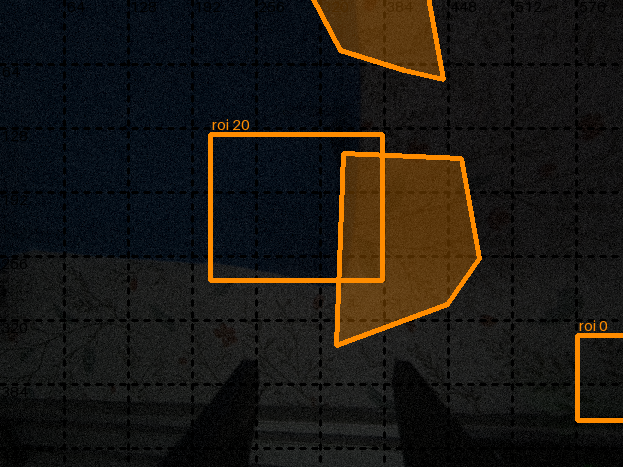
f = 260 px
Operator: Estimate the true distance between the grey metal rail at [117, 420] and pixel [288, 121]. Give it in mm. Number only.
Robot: 296
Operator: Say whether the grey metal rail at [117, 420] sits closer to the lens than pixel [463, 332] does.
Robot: No
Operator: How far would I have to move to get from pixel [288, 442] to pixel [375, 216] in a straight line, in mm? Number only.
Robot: 179
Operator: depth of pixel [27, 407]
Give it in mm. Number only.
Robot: 291
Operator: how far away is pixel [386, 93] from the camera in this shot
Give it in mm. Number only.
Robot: 143
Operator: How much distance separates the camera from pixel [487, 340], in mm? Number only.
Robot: 153
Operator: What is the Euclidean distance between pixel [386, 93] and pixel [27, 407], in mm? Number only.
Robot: 437
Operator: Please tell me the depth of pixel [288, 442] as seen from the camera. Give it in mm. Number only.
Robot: 207
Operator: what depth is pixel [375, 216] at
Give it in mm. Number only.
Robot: 158
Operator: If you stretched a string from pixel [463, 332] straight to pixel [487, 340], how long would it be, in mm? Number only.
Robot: 14
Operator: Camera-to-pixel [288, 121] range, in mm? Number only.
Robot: 157
